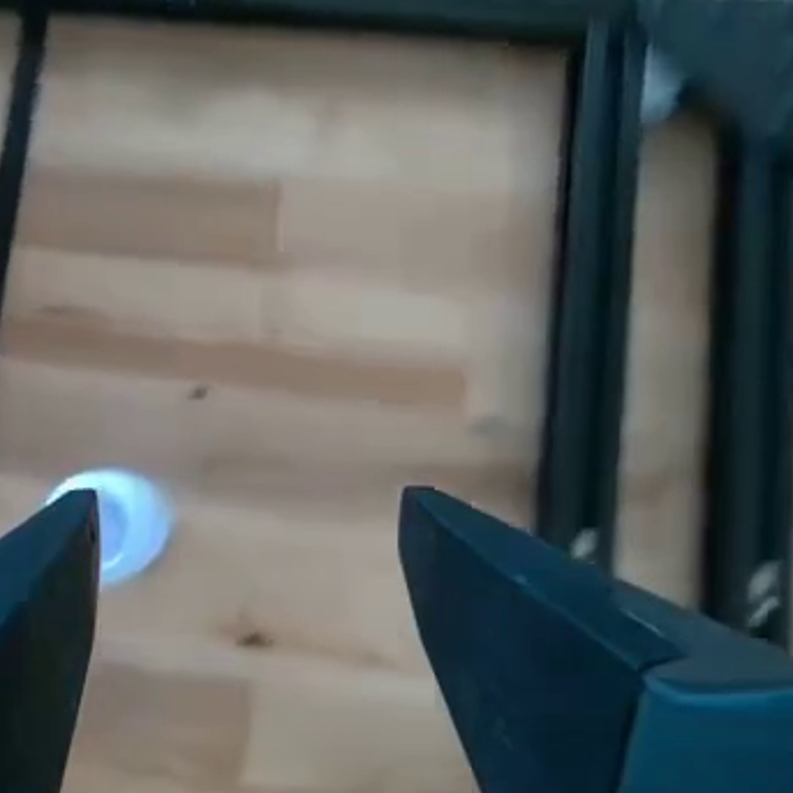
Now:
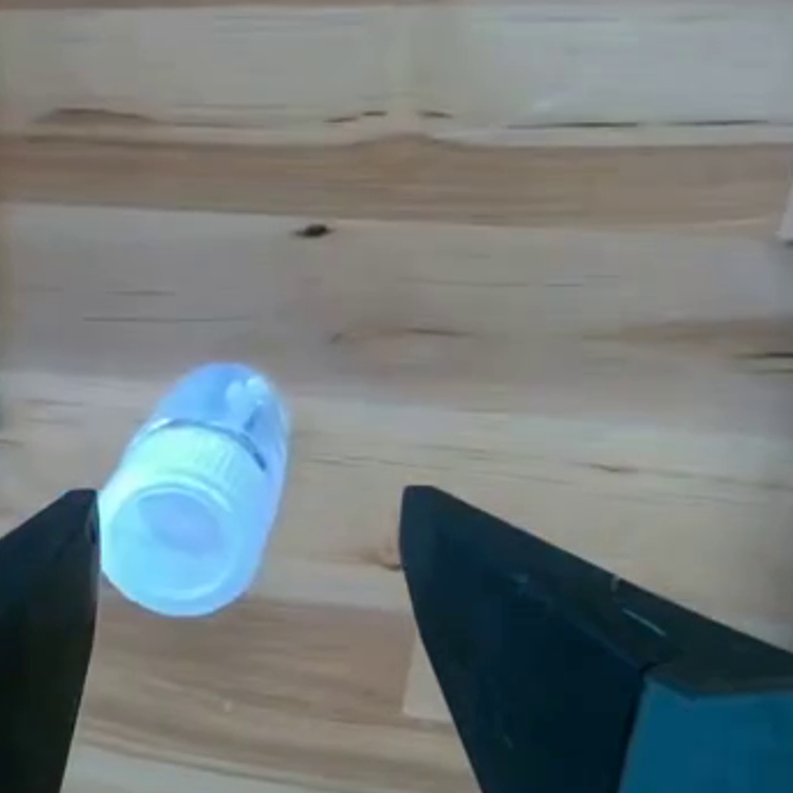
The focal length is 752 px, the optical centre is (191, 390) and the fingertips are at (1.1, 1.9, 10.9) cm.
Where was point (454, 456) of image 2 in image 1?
[271, 550]
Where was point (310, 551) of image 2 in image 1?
[177, 627]
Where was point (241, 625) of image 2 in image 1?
[119, 692]
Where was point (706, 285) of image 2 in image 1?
[424, 441]
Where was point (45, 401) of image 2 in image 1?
out of view
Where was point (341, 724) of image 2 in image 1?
out of view
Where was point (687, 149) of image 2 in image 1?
[409, 361]
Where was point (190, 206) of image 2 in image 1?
[124, 373]
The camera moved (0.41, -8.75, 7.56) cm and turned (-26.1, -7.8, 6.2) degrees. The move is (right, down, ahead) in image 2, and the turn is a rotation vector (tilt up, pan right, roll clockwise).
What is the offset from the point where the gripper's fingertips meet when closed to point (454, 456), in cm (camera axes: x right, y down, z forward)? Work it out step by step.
In image 1: (271, 550)
Lens distortion: small
Without the rotation = (271, 550) rotated by (26.1, 7.8, -6.2) degrees = (378, 185)
Parallax in y = 185 - 456 = -271 px
Pixels from centre = 185 - 390 = -205 px
Depth = (focal length * move down - pixels from centre * move ahead) / parallax = (752 * (-8.75) - (-205) * 7.56) / (-271) = (-6580 - (-1549.8)) / (-271) = -5030.2 / (-271) = 18.6 cm
Right of the camera = (x - centre x) * depth / focal length = (454 - 191) * 18.6 / 752 = 6.5 cm
Down from the camera = (y - centre y) * depth / focal length = (456 - 390) * 18.6 / 752 = 1.6 cm
Offset = (right, down, depth) - fingertips = (6.5, 1.6, 18.6) - (1.1, 1.9, 10.9) = (5.4, -0.3, 7.7) cm
Between the fingers? no
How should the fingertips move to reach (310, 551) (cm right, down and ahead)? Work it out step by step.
In image 1: (177, 627)
Lens distortion: small
Without the rotation = (177, 627) rotated by (26.1, 7.8, -6.2) degrees = (287, 271)
Parallax in y = 271 - 551 = -280 px
Pixels from centre = 271 - 390 = -119 px
Depth = (focal length * move down - pixels from centre * move ahead) / parallax = (752 * (-8.75) - (-119) * 7.56) / (-280) = (-6580 - (-899.64)) / (-280) = -5680.36 / (-280) = 20.3 cm
Right of the camera = (x - centre x) * depth / focal length = (310 - 191) * 20.3 / 752 = 3.2 cm
Down from the camera = (y - centre y) * depth / focal length = (551 - 390) * 20.3 / 752 = 4.3 cm
Offset = (right, down, depth) - fingertips = (3.2, 4.3, 20.3) - (1.1, 1.9, 10.9) = (2.1, 2.4, 9.4) cm
Between the fingers? no
